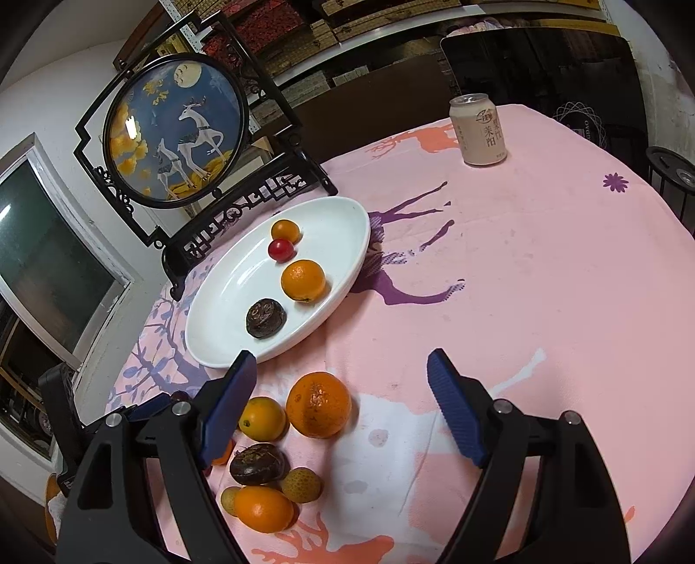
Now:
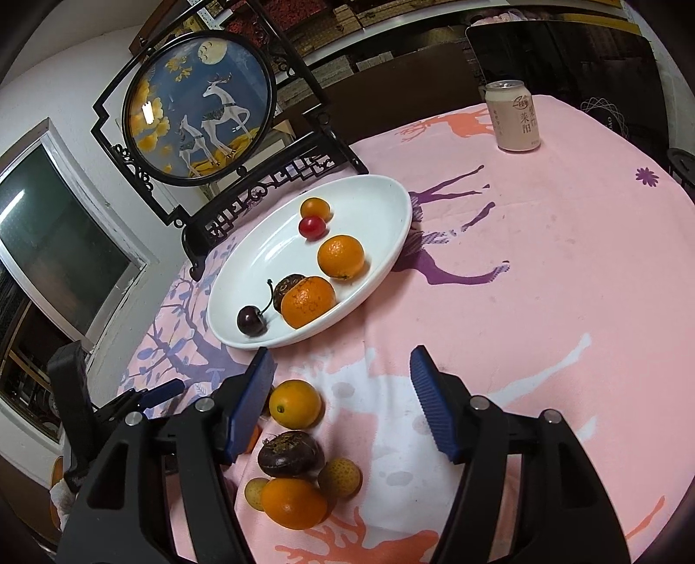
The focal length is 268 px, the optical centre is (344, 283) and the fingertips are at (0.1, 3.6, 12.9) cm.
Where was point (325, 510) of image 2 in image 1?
[292, 516]
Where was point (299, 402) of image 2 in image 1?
[265, 417]
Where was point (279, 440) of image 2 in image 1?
[248, 451]
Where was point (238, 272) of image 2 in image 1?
[213, 295]
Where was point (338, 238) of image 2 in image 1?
[299, 263]
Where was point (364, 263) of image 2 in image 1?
[325, 286]
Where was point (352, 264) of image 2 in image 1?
[313, 288]
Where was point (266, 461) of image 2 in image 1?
[236, 470]
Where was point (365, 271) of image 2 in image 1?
[326, 293]
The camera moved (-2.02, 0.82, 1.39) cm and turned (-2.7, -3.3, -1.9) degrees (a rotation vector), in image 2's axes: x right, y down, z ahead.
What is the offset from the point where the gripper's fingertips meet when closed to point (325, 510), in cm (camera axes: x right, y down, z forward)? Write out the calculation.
In image 1: (292, 516)
Lens distortion: too large to triangulate
Estimated depth: about 11.5 cm
Right of the camera: about -1.1 cm
Down from the camera: about 13.4 cm
Offset = (right, down, depth) - fingertips = (-1.1, 13.4, 11.5) - (0.1, 3.6, 12.9) = (-1.2, 9.8, -1.4) cm
Between the fingers? no
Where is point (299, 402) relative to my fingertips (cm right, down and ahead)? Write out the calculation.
In image 1: (265, 417)
Lens distortion: too large to triangulate
Estimated depth: about 15.7 cm
Right of the camera: about -2.8 cm
Down from the camera: about 7.6 cm
Offset = (right, down, depth) - fingertips = (-2.8, 7.6, 15.7) - (0.1, 3.6, 12.9) = (-2.9, 4.0, 2.8) cm
Between the fingers? no
